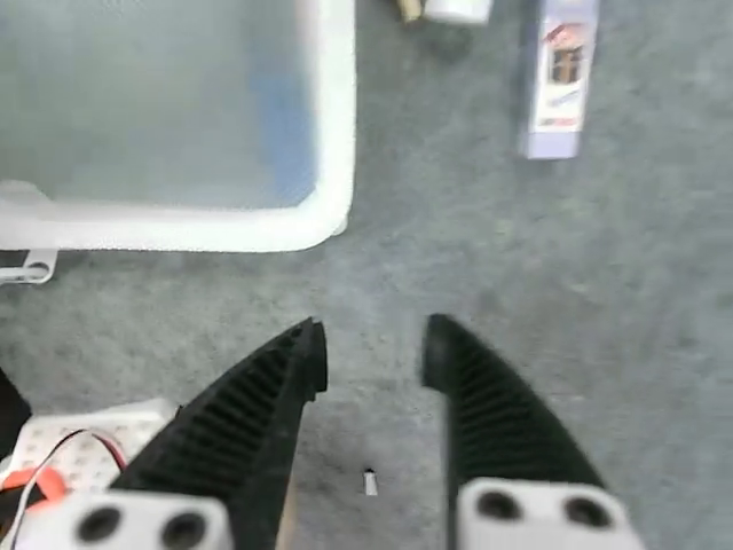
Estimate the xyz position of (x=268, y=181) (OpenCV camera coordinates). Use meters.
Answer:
(-0.032, -0.031, 0.183)

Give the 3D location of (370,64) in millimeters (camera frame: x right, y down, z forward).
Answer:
(3, -67, 170)

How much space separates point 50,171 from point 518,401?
0.17m

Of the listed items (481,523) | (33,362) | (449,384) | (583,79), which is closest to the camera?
(481,523)

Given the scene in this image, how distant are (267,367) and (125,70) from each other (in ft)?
0.38

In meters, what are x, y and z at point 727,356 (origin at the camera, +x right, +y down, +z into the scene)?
(0.153, 0.037, 0.217)

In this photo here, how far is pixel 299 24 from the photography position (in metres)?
0.17

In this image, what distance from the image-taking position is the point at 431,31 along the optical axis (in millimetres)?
167

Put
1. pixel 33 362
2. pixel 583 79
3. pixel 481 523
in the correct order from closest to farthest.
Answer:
pixel 481 523 → pixel 583 79 → pixel 33 362

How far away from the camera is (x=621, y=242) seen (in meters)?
0.20

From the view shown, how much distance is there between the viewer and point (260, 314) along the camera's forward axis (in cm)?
20.3

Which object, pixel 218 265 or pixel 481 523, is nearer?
pixel 481 523

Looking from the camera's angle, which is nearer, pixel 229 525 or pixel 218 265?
pixel 229 525

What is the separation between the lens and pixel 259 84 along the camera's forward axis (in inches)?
6.73

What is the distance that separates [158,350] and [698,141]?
21.4 centimetres

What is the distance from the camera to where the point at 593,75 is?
0.17 metres

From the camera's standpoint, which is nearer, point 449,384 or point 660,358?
point 449,384

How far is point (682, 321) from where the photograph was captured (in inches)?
8.27

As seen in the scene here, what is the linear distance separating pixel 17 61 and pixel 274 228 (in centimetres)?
9.6

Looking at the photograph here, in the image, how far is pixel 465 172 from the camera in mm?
184

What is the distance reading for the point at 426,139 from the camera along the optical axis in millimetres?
179

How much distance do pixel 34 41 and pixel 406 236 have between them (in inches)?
5.38

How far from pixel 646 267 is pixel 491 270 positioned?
59mm
